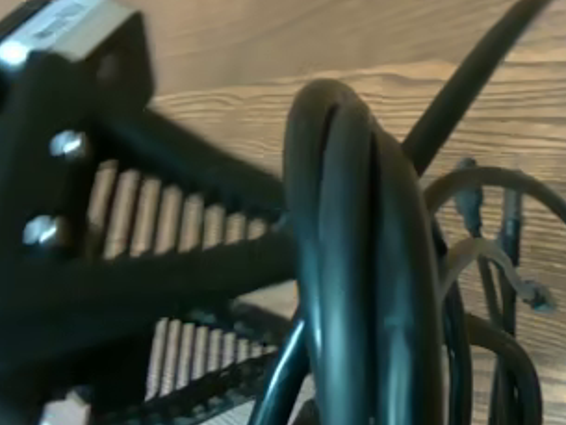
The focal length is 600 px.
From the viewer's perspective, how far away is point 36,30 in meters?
0.19

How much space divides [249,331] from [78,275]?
0.308 ft

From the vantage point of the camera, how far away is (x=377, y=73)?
0.41 metres

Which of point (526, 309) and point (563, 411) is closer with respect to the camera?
point (563, 411)

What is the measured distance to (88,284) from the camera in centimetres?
11.6

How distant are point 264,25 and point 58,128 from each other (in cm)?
42.6

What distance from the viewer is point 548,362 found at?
0.29m

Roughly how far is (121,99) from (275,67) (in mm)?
384

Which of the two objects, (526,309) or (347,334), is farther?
(526,309)

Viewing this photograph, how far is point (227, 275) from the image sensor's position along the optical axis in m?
0.13

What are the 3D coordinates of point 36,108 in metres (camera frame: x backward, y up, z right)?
(-0.130, 0.021, -0.049)

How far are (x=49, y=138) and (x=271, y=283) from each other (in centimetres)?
5.3

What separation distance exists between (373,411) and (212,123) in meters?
0.53

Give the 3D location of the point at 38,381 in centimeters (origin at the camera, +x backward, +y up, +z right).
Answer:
(-15.5, -4.1, -5.8)

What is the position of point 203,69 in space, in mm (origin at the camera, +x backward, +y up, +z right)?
(-605, 139, -75)

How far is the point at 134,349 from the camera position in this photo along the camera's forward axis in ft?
0.65

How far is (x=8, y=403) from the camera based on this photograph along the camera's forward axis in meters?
0.14

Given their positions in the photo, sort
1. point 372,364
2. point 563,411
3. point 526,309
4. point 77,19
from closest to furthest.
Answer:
point 372,364
point 77,19
point 563,411
point 526,309

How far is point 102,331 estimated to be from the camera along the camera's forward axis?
0.390ft

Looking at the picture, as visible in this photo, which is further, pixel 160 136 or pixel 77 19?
pixel 77 19

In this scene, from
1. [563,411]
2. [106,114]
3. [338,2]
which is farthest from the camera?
[338,2]

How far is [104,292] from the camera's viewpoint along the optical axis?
117mm
